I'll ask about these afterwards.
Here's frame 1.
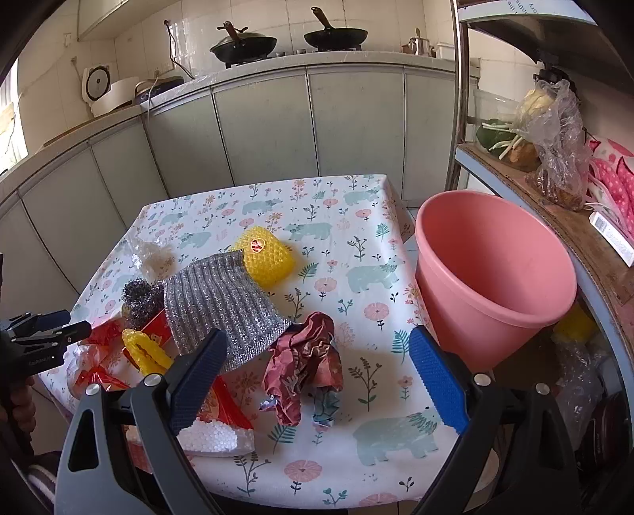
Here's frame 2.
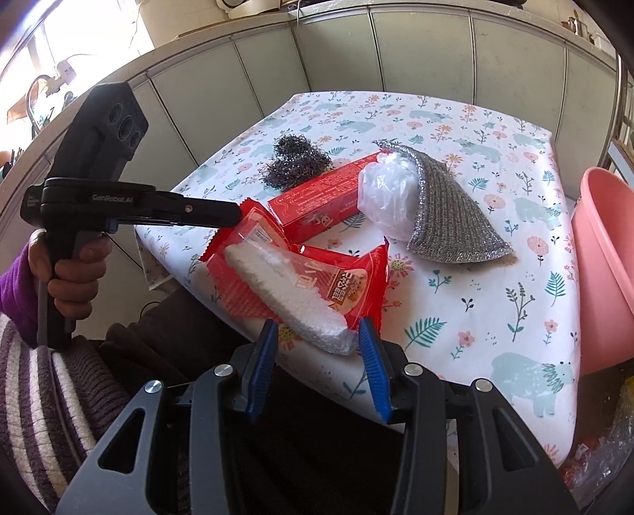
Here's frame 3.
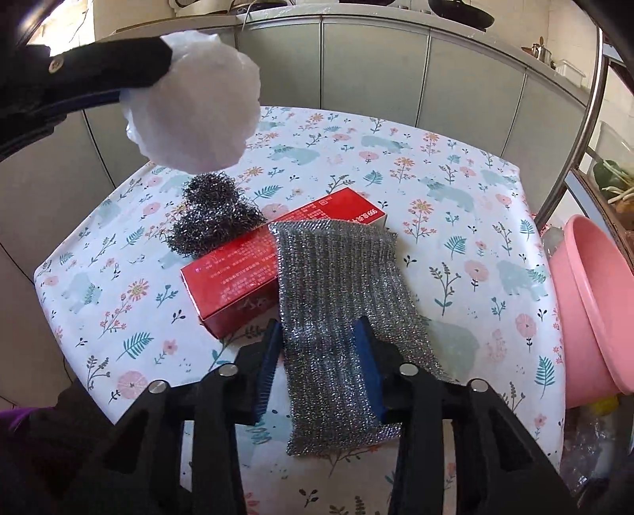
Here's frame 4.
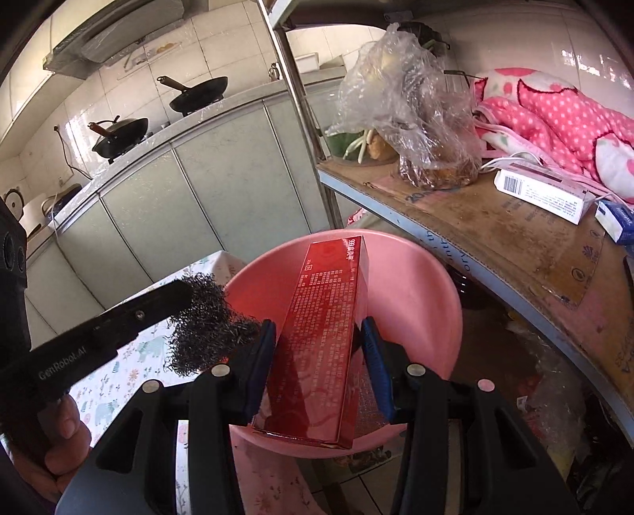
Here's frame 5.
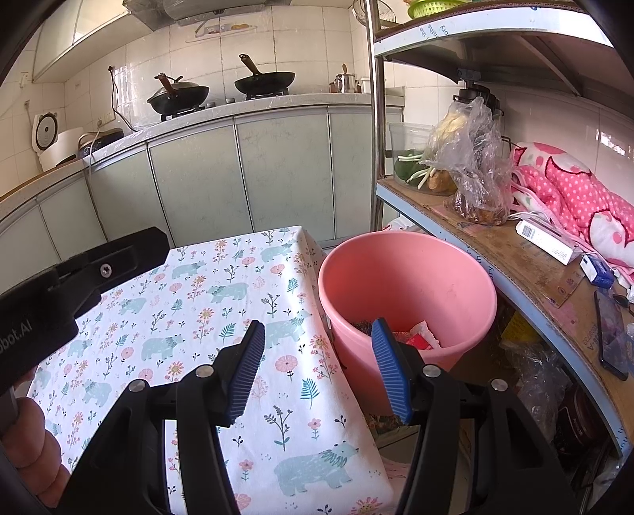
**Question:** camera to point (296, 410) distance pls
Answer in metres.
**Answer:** 0.189 m

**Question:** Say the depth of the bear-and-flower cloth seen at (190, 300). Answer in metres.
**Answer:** 0.324 m

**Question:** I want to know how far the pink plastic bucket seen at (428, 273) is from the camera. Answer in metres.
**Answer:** 0.369 m

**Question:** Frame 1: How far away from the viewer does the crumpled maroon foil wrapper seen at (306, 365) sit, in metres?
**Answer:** 0.144 m

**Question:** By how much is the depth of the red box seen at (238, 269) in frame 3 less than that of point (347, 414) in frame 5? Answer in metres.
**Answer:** 0.045 m

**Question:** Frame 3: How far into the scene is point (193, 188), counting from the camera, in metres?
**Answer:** 0.156 m

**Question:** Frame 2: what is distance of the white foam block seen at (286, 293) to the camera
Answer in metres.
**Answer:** 0.138 m

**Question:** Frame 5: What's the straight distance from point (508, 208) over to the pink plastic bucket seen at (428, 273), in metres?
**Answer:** 0.220 m

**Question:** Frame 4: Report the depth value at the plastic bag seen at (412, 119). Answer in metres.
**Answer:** 0.237 m

